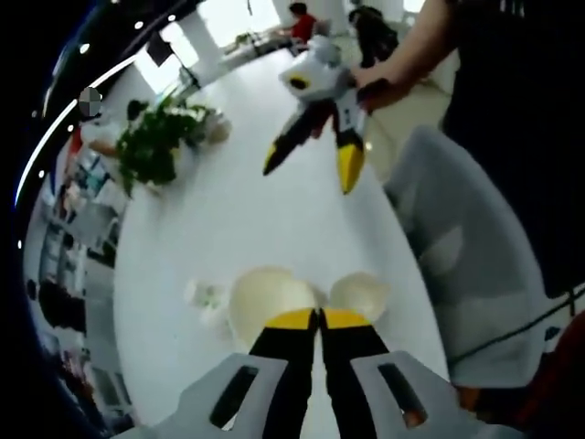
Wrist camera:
### Which is closer: the point at (402, 256), the point at (160, 228)? Return JSON.
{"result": "point at (402, 256)"}

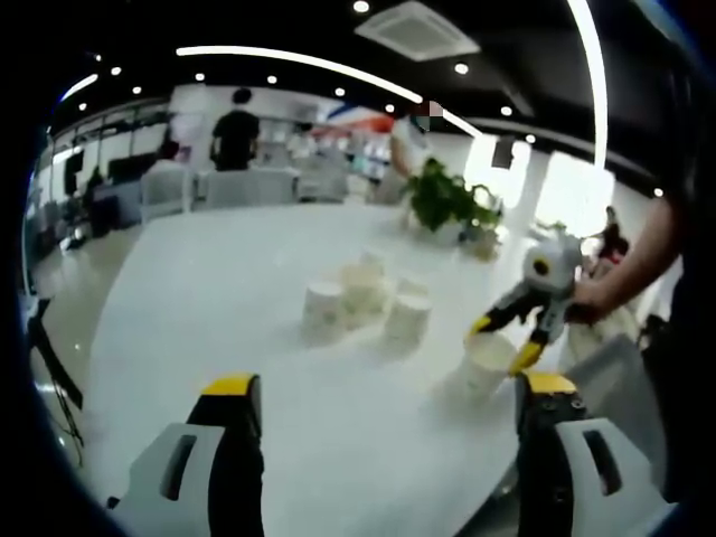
### Which is closer: the point at (262, 352), the point at (216, 131)? Return JSON.
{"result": "point at (262, 352)"}

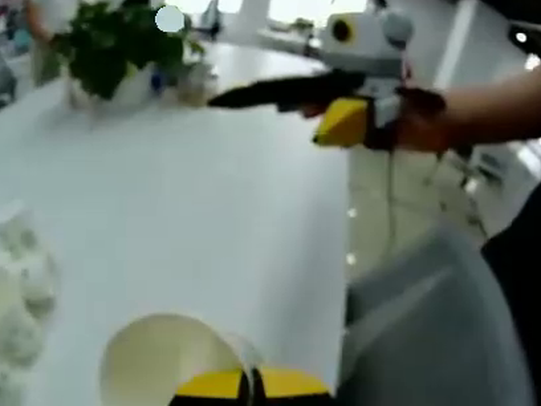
### Which is closer: the point at (386, 301), the point at (370, 247)? Return JSON.
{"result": "point at (386, 301)"}

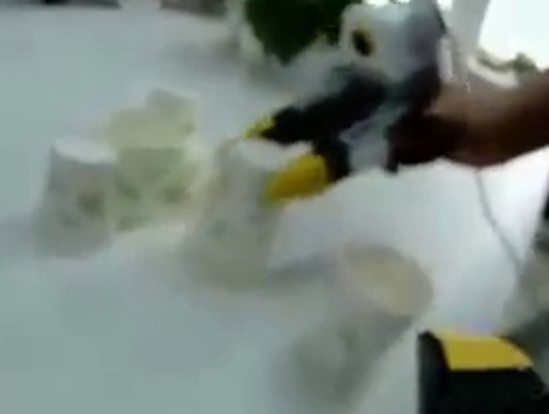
### Which is closer: the point at (516, 379), the point at (69, 224)? Return JSON.
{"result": "point at (516, 379)"}

